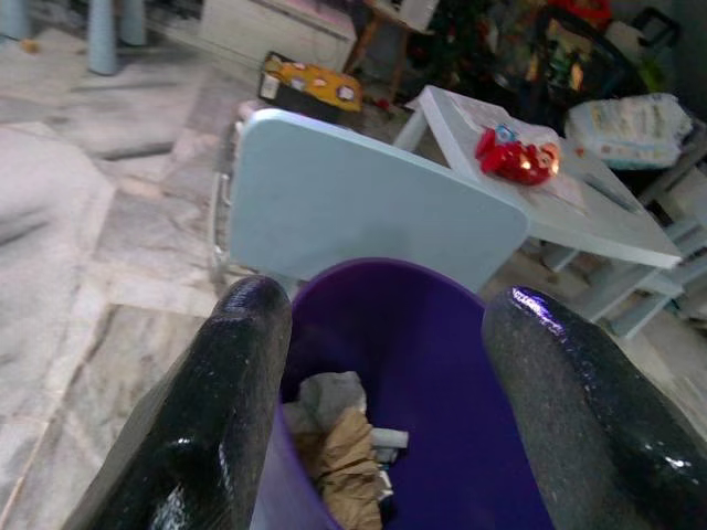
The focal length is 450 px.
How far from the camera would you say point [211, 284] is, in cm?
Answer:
106.4 cm from the camera.
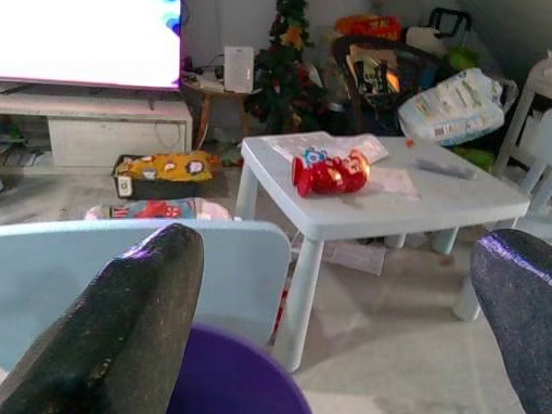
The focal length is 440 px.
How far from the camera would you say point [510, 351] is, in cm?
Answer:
8.3 cm from the camera.
